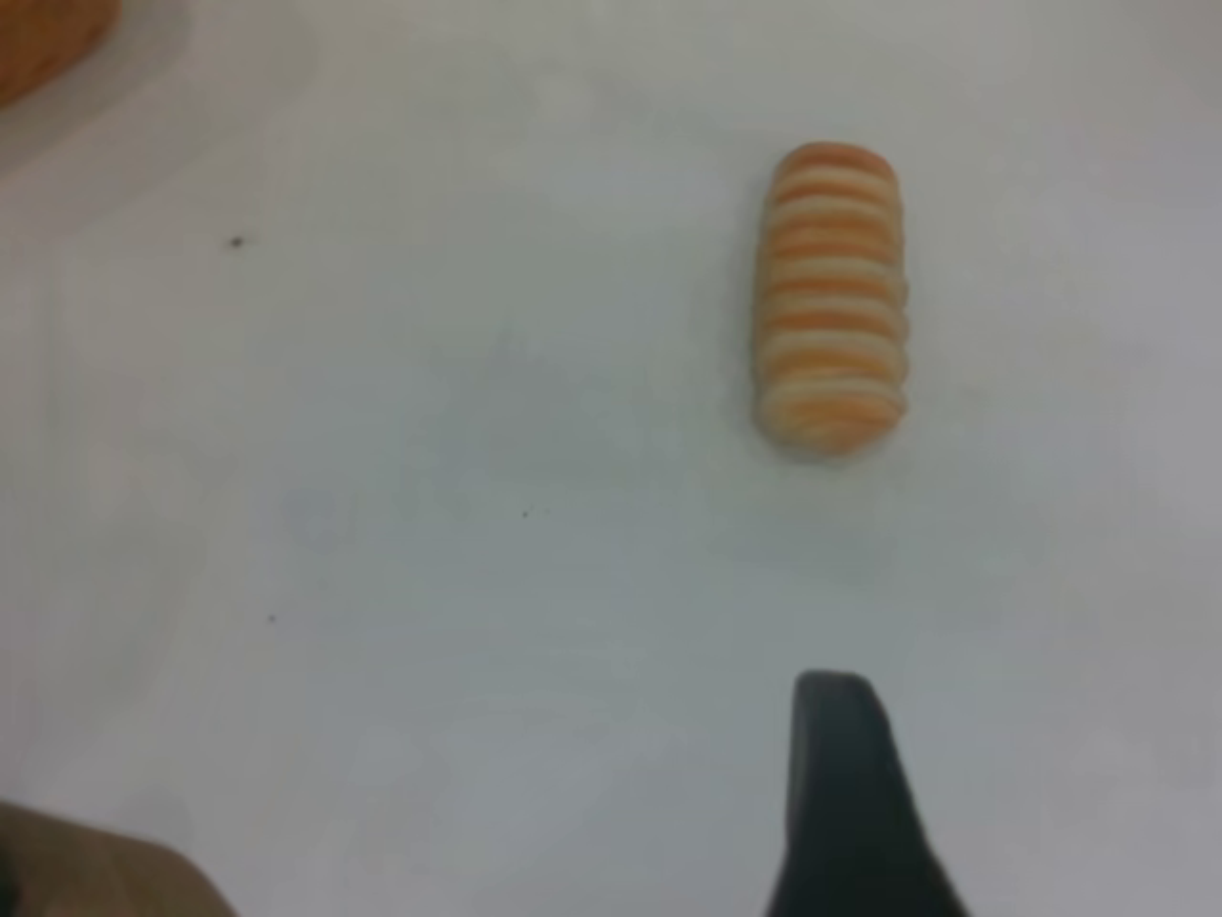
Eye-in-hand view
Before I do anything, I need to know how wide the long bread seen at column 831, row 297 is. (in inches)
2.5 in
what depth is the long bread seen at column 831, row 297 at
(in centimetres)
46.8 cm
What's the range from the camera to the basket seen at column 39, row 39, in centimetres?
50.4 cm
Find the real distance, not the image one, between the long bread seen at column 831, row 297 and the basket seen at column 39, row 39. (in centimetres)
35.6 cm
